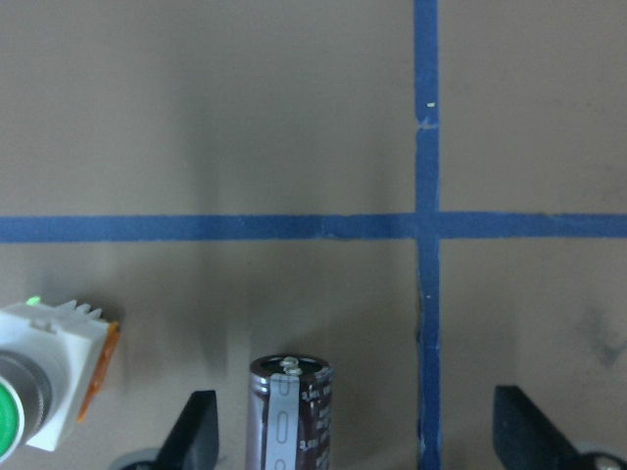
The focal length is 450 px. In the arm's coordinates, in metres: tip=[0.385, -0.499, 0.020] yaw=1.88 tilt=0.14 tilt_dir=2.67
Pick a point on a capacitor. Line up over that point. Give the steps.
Capacitor: pixel (290, 410)
Where the gripper would land: (342, 381)
Offset right in the image ≈ -0.022 m
Offset up in the image ≈ 0.001 m
Image right, in the arm's axes = (cos(yaw), sin(yaw)) = (cos(1.88), sin(1.88)) = (-0.304, 0.953)
Image up, in the arm's axes = (-sin(yaw), cos(yaw)) = (-0.953, -0.304)
Move = offset right × image right + offset up × image up = -0.022 × (-0.304, 0.953) + 0.001 × (-0.953, -0.304) = (0.006, -0.021) m
New position = tip + move = (0.385, -0.499) + (0.006, -0.021) = (0.391, -0.520) m
Length of the move = √(0.006² + (-0.021)²) = 0.022 m
Lined up already (within 0.02 m)? 0.022 ≥ 0.02, so no
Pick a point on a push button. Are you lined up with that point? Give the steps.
Push button: pixel (48, 382)
Where the gripper would land: (342, 381)
Offset right in the image ≈ -0.090 m
Offset up in the image ≈ 0.018 m
Image right, in the arm's axes = (cos(yaw), sin(yaw)) = (cos(1.88), sin(1.88)) = (-0.304, 0.953)
Image up, in the arm's axes = (-sin(yaw), cos(yaw)) = (-0.953, -0.304)
Move = offset right × image right + offset up × image up = -0.090 × (-0.304, 0.953) + 0.018 × (-0.953, -0.304) = (0.010, -0.091) m
New position = tip + move = (0.385, -0.499) + (0.010, -0.091) = (0.395, -0.590) m
Length of the move = √(0.010² + (-0.091)²) = 0.092 m
Lined up (within 0.02 m)? 0.092 ≥ 0.02, so no
